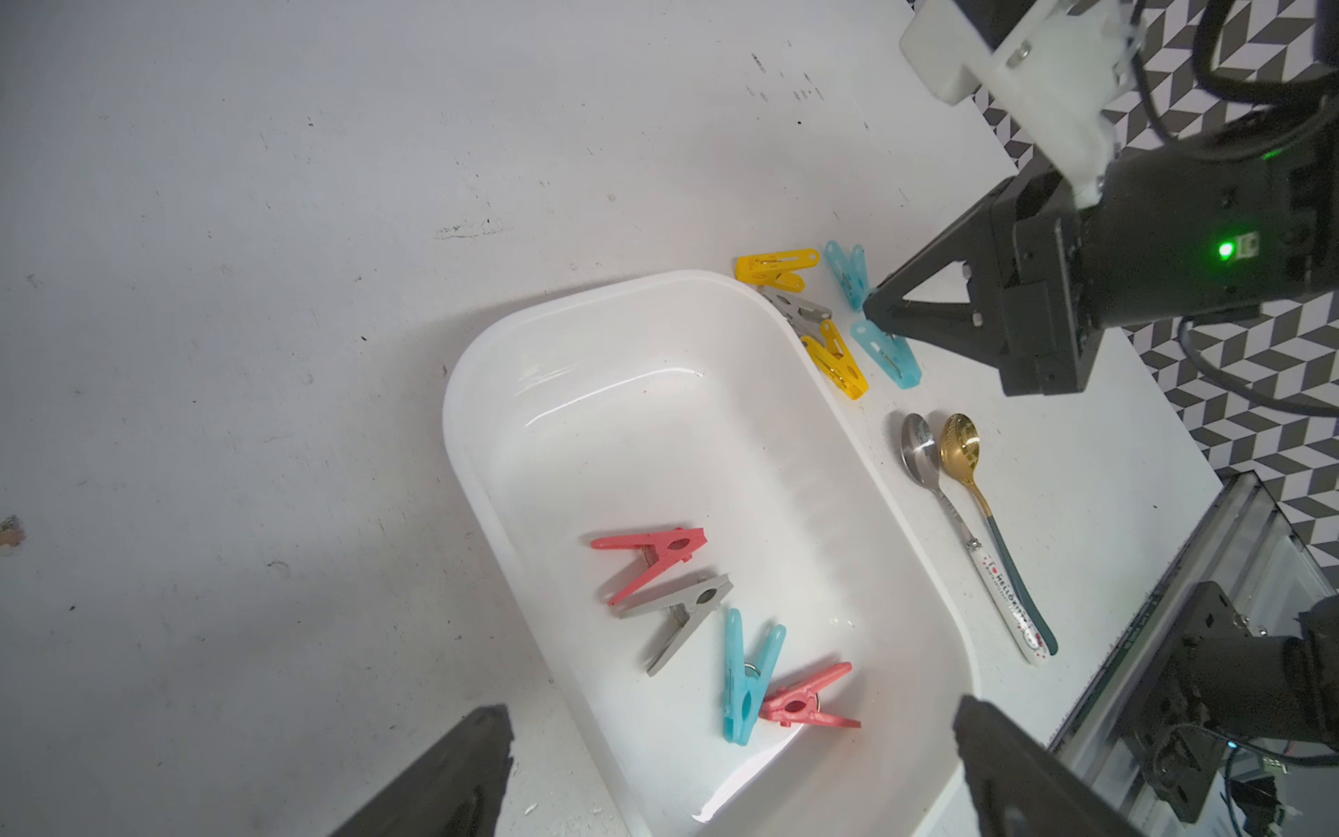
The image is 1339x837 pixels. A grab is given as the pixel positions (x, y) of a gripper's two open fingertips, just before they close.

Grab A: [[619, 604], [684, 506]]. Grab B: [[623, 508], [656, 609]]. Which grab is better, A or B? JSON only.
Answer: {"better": "B", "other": "slips"}

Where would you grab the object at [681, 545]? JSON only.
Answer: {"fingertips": [[639, 508], [669, 598]]}

